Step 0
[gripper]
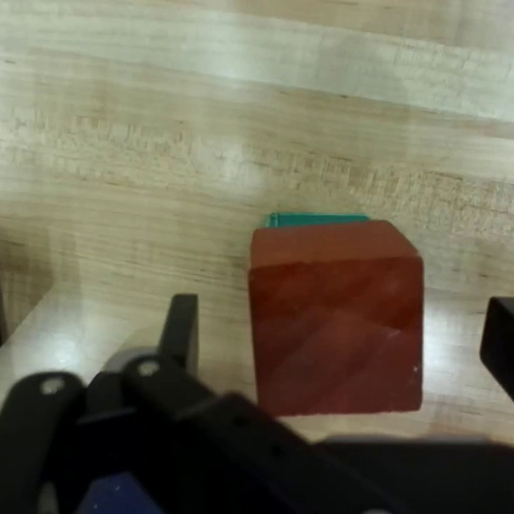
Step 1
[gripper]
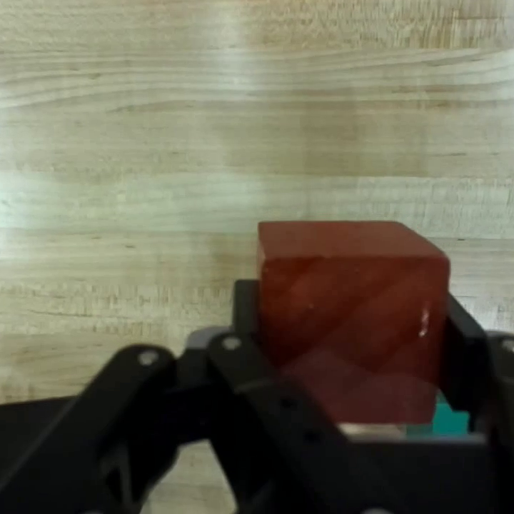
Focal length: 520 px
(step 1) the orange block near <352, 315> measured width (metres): 0.050
